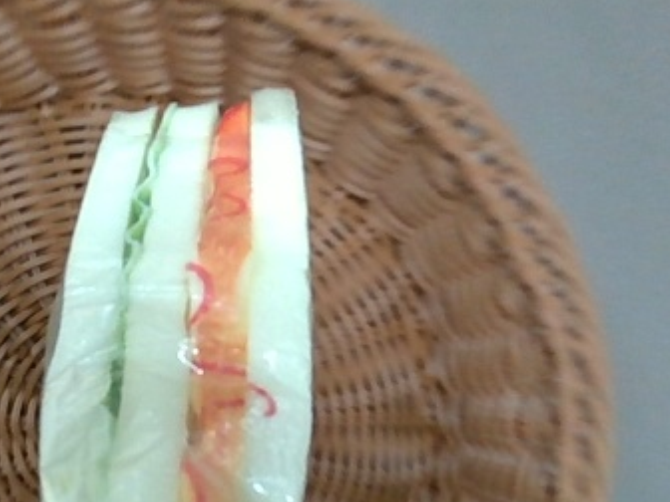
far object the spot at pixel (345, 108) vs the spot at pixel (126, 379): The spot at pixel (345, 108).
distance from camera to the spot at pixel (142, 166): 16 centimetres.
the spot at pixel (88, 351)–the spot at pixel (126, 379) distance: 1 centimetre.
